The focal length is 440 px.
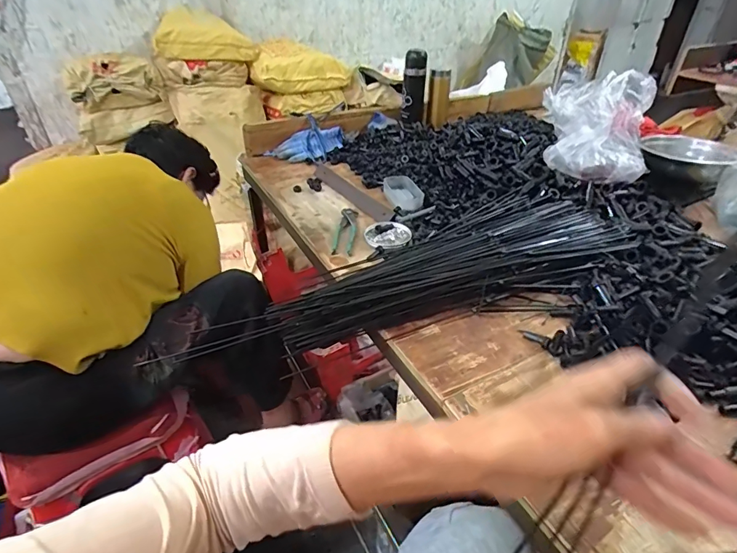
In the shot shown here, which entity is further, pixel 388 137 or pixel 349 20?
pixel 349 20

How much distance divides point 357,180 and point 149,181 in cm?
46.0

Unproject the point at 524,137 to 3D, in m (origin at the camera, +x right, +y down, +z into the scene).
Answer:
(0.411, -0.365, 1.144)

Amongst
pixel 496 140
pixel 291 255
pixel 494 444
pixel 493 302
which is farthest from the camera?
pixel 291 255

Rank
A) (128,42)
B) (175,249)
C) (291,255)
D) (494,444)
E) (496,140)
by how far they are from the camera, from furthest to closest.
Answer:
(128,42) → (291,255) → (496,140) → (175,249) → (494,444)

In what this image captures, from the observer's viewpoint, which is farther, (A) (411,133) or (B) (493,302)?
(A) (411,133)

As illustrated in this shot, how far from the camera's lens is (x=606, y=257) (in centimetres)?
72.5

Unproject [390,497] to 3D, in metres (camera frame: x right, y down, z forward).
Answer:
(0.014, 0.148, 0.291)

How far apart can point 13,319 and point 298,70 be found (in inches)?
65.38

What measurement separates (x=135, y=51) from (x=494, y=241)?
2479mm

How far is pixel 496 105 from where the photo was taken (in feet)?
4.73

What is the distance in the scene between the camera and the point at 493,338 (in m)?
0.64

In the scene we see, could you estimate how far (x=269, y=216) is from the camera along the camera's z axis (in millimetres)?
1350

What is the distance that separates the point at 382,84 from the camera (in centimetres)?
217.2

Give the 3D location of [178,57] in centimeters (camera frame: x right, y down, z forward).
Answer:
(-91.7, -105.9, 210.5)

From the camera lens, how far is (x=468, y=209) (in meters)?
0.90

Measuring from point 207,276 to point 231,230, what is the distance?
0.95 metres

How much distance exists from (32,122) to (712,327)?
2.74 meters

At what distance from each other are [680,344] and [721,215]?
481mm

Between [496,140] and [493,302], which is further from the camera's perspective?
[496,140]

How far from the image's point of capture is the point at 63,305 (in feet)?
2.37

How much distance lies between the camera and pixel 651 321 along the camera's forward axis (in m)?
0.60

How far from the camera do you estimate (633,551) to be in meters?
0.41
